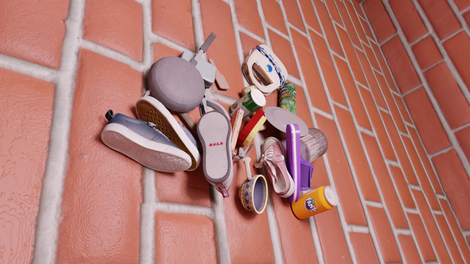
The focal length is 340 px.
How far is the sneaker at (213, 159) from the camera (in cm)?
94.3
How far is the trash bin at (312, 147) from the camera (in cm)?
125.5
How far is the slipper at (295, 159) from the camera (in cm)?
111.0
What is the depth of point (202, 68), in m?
1.08
